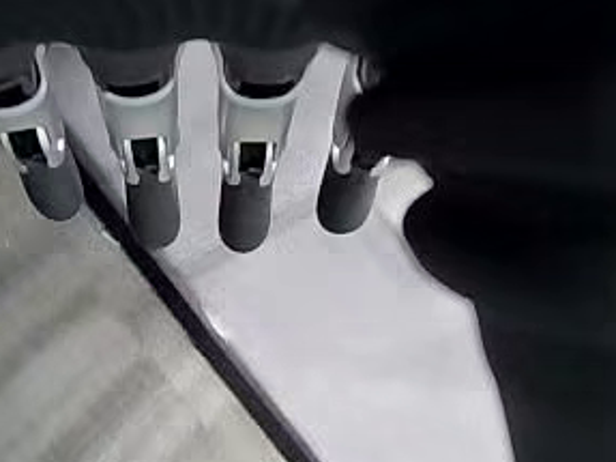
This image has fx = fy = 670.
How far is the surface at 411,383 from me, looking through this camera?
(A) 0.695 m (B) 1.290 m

A

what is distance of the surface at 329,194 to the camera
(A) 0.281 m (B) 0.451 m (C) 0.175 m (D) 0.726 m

C

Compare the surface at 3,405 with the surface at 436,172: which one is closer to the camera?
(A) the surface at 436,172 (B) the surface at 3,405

A

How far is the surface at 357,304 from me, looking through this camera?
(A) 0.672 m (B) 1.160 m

A

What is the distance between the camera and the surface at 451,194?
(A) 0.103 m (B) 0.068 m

B

